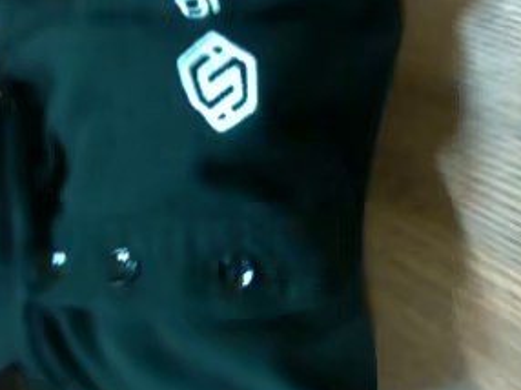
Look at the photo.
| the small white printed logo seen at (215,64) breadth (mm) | 23 |
